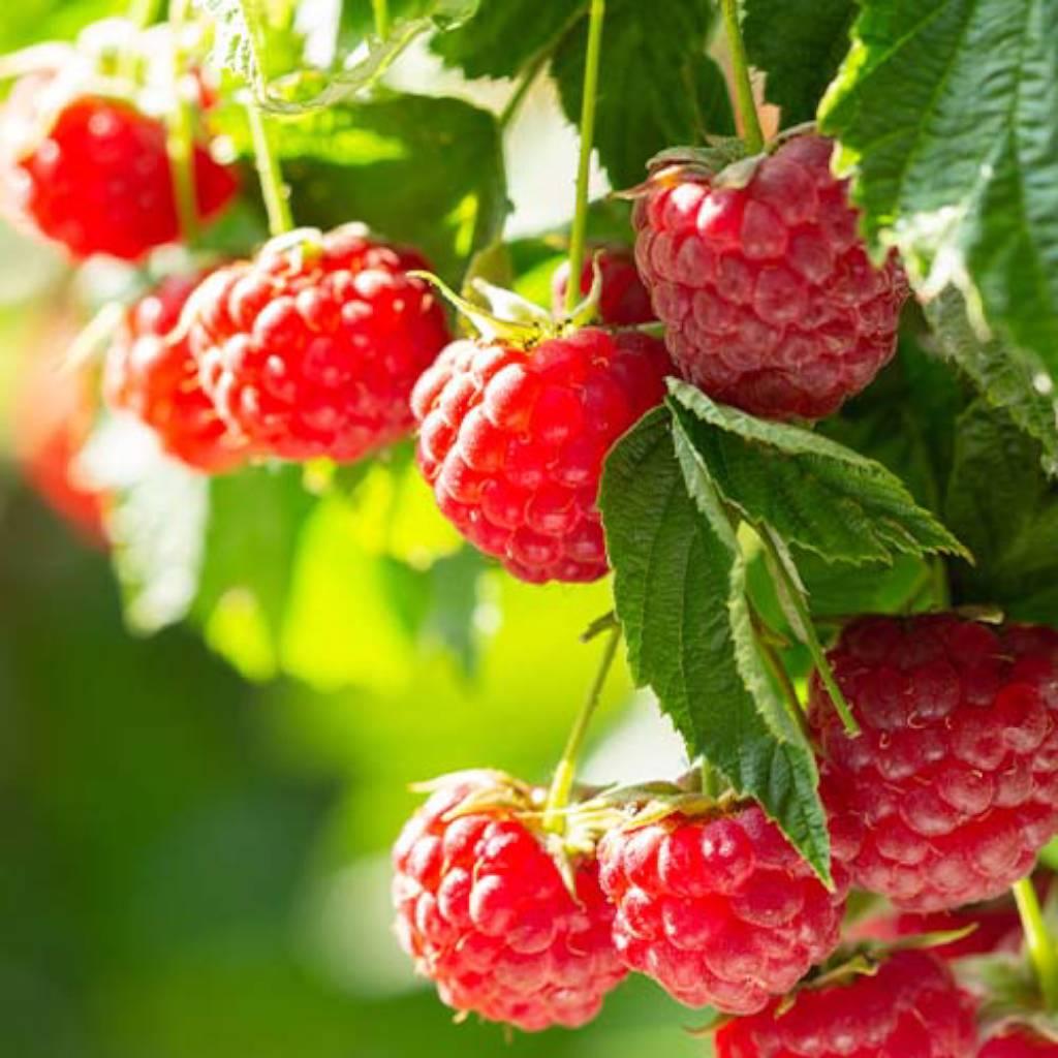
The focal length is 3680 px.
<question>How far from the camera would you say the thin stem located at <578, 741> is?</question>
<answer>Approximately 12.8 inches</answer>
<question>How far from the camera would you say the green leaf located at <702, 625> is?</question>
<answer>Approximately 11.6 inches</answer>
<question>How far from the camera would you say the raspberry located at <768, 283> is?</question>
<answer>Approximately 11.4 inches</answer>
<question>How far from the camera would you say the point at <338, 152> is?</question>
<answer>Approximately 14.2 inches</answer>
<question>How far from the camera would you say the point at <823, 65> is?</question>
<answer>Approximately 12.1 inches</answer>
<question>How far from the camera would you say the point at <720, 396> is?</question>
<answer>Approximately 11.6 inches</answer>
